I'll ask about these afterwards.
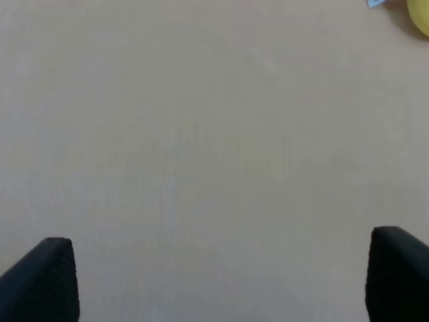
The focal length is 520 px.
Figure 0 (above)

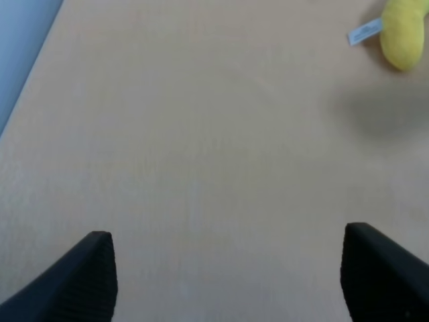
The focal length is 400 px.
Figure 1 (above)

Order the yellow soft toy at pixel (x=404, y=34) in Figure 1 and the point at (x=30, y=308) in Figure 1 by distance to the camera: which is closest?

The point at (x=30, y=308) in Figure 1

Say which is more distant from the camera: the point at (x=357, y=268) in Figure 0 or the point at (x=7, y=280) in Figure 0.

The point at (x=357, y=268) in Figure 0

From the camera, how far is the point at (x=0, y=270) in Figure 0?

Roughly 11.1in

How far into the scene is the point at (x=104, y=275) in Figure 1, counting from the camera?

Roughly 4.1in

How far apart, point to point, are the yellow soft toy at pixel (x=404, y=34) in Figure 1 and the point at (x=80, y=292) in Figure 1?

Roughly 12.3in

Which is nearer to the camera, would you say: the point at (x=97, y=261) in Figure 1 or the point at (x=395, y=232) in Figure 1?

The point at (x=97, y=261) in Figure 1

